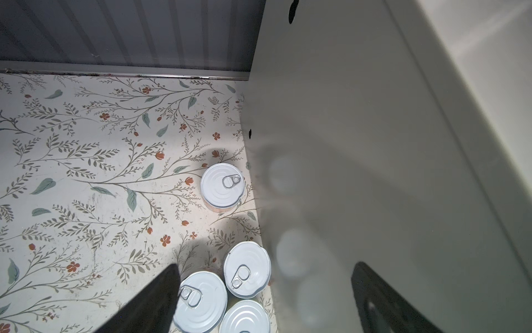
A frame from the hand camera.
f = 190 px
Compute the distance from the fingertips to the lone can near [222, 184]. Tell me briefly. 24 cm from the fingertips.
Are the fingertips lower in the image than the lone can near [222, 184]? Yes.
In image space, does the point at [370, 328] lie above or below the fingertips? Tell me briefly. In the 2D image, the point at [370, 328] is below the fingertips.
